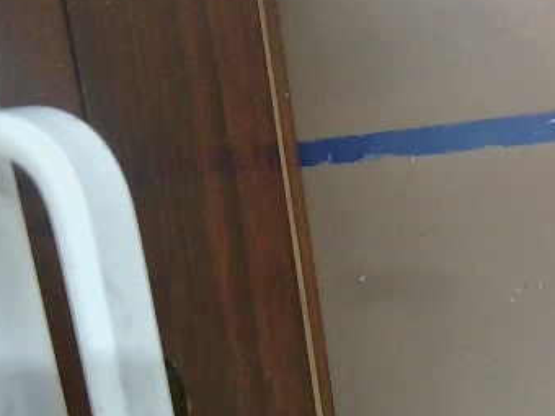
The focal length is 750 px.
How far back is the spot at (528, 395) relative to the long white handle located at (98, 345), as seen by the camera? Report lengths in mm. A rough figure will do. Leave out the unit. 136
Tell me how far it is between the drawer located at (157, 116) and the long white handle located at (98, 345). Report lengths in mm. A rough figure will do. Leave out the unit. 93
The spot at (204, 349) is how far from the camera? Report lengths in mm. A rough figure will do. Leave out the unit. 216
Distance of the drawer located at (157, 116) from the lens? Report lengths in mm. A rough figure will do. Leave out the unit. 205
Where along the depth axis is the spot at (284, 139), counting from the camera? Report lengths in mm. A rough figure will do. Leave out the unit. 272
